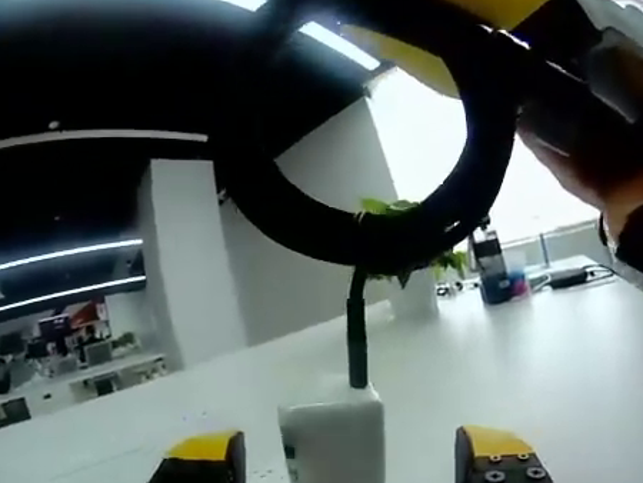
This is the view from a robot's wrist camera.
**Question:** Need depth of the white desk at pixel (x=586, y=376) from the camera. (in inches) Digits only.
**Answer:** 6.7

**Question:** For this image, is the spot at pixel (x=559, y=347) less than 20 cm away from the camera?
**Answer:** no

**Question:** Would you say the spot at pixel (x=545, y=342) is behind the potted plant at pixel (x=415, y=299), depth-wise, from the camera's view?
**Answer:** no

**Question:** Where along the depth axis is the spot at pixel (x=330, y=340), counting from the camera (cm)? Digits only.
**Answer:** 76.8

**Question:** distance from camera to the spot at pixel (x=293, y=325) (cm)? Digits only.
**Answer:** 319.3

